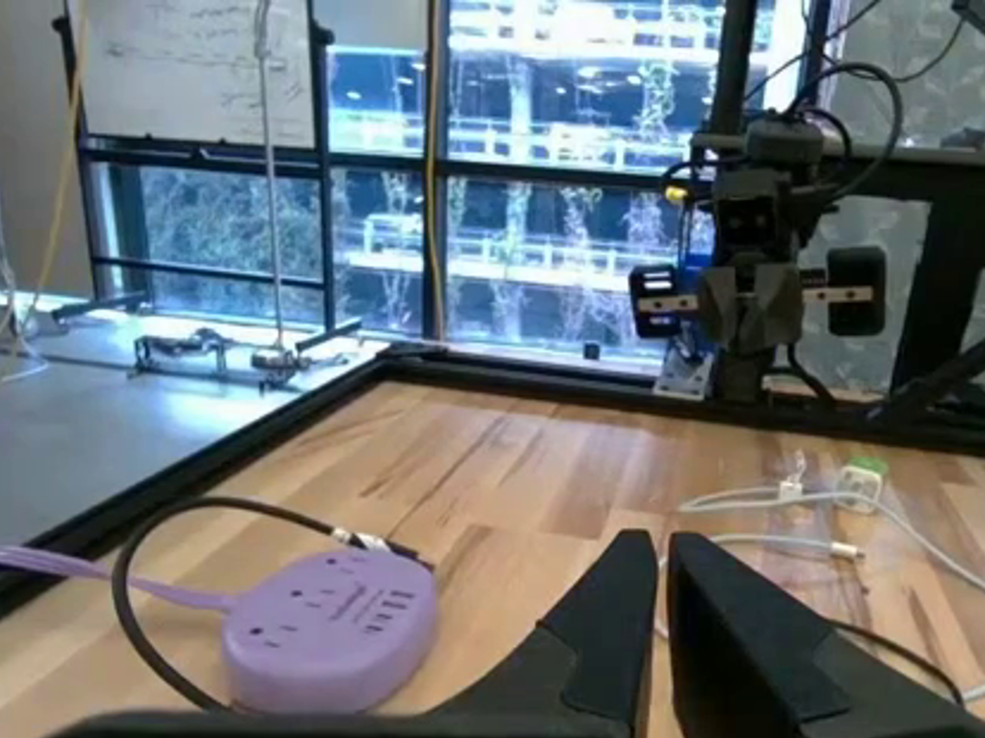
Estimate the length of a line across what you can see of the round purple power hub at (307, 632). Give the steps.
Actual size ≈ 9.4 cm
Edges: (224, 632), (434, 632)
Apparent size = 434 − 224 = 210 px
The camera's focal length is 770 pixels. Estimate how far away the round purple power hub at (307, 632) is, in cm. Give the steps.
Depth = focal length × actual size / apparent size = 770 × 9.4 / 210 = 34.5 cm
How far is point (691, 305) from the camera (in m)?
0.603
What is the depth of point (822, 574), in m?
0.489
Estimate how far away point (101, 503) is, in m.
0.472
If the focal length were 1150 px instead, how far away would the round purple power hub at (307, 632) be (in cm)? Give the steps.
Depth = focal length × actual size / apparent size = 1150 × 9.4 / 210 = 51.5 cm
